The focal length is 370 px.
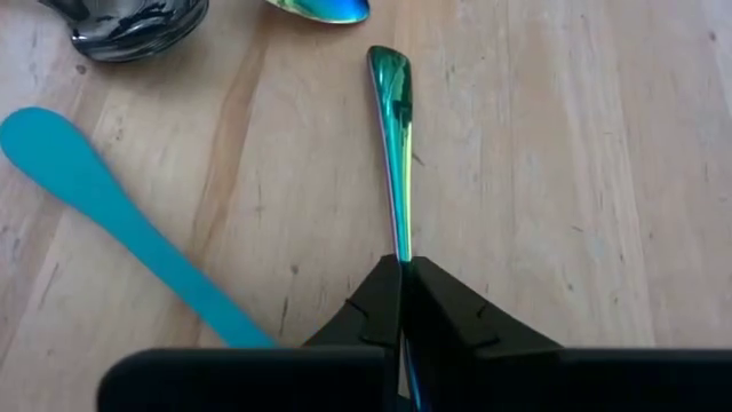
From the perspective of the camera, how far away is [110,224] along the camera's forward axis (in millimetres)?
88

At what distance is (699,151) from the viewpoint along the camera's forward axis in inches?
3.76

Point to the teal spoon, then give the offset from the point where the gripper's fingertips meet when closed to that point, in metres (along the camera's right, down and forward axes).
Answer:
(126, 223), offset (-0.069, -0.014, -0.020)

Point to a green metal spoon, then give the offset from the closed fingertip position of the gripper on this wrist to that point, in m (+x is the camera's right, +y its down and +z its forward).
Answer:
[392,136], offset (-0.004, -0.038, -0.008)

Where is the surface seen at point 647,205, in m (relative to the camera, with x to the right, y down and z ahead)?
(0.070, 0.000, 0.091)

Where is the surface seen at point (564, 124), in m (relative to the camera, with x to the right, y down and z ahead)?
(0.049, -0.021, 0.092)

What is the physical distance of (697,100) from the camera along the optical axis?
0.321 feet

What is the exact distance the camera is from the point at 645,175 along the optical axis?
0.304 feet

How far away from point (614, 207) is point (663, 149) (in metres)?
0.022

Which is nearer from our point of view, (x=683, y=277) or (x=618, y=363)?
(x=618, y=363)

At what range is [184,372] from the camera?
0.113 feet

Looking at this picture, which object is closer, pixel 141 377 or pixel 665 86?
pixel 141 377

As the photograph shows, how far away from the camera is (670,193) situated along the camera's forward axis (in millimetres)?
93

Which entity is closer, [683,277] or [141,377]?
[141,377]

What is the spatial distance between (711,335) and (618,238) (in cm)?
3.0

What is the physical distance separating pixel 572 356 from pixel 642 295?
0.256ft

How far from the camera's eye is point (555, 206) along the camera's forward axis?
0.287 ft

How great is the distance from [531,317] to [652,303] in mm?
39

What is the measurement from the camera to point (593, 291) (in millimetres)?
93
